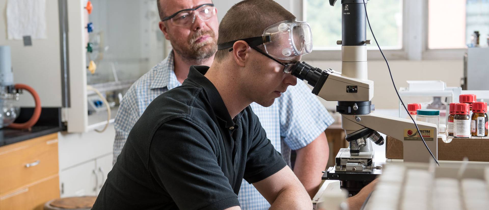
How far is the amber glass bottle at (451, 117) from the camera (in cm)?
141.3
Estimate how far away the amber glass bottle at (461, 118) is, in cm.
135.4
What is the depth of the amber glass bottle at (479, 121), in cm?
137.6
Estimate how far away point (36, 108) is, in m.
2.79
